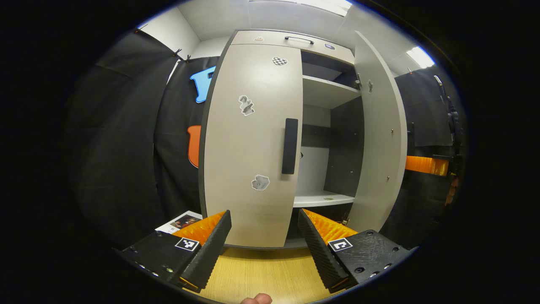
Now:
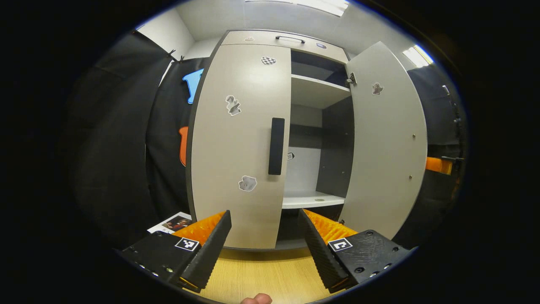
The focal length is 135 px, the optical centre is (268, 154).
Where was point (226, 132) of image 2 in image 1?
[239, 132]
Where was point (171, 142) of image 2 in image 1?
[179, 141]
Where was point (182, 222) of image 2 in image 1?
[190, 221]
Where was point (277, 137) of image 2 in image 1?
[290, 137]
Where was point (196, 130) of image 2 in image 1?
[209, 130]
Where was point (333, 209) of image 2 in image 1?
[341, 208]
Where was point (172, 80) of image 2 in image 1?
[179, 80]
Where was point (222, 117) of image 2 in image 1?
[235, 117]
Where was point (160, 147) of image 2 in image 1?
[169, 146]
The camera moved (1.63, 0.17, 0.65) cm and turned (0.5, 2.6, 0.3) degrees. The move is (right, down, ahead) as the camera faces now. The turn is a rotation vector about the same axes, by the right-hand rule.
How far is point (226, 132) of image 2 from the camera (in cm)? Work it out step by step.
Match in image 1: (239, 132)
Lens distortion: small
Without the rotation = (239, 132) rotated by (-0.5, -2.6, -0.3) degrees = (232, 133)
Disparity in x = 232 − 226 = 6 px, too small to triangulate
Estimated depth ≈ 29.7 cm
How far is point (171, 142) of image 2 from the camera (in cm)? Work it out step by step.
Match in image 1: (179, 141)
Lens distortion: too large to triangulate
Estimated depth ≈ 62.6 cm
